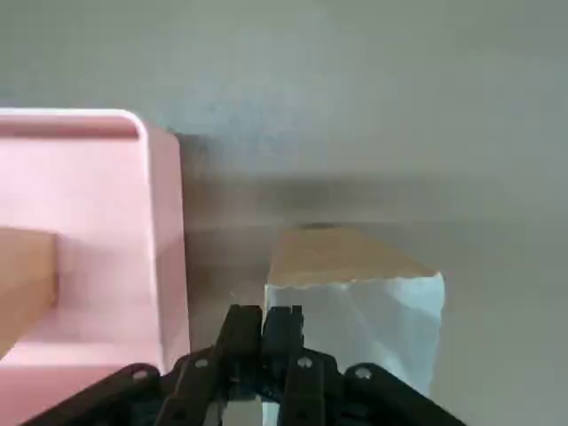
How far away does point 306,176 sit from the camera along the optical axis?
0.30 meters

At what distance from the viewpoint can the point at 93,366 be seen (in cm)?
32.6

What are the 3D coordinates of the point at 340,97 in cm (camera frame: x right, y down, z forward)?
(4.5, -10.0, 28.8)

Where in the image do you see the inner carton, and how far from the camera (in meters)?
(27, 274), 0.263 meters

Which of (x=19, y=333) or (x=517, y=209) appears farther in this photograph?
(x=517, y=209)

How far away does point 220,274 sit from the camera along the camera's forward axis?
0.32m

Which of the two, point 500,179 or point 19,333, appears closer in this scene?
point 19,333

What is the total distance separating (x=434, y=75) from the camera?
287 millimetres

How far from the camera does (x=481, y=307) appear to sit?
33.3 cm

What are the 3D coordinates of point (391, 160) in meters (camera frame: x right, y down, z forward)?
(0.092, -0.049, 0.300)

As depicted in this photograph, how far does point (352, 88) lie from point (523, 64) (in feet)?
0.48

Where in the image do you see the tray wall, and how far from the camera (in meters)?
(164, 221), 0.235 meters

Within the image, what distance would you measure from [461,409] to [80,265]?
404mm

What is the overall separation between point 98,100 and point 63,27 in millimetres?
59

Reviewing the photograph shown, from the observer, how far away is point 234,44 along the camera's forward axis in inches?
10.86

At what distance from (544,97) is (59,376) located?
49.8 centimetres

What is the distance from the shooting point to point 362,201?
307 millimetres

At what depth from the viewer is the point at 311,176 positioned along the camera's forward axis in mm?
300

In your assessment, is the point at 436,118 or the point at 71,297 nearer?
the point at 436,118
